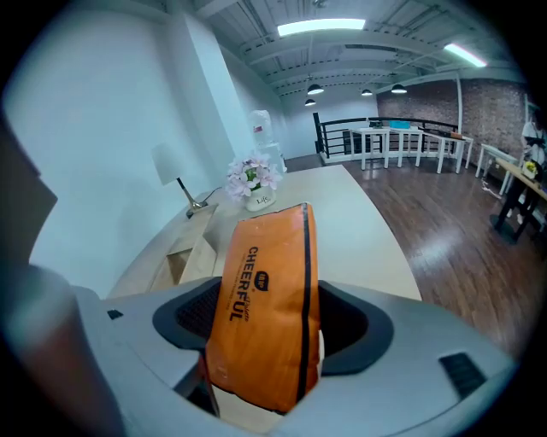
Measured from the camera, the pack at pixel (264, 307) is 8.3 cm away.
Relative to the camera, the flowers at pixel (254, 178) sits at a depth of 36.5 cm.
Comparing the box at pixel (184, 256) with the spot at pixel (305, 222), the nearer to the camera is the spot at pixel (305, 222).
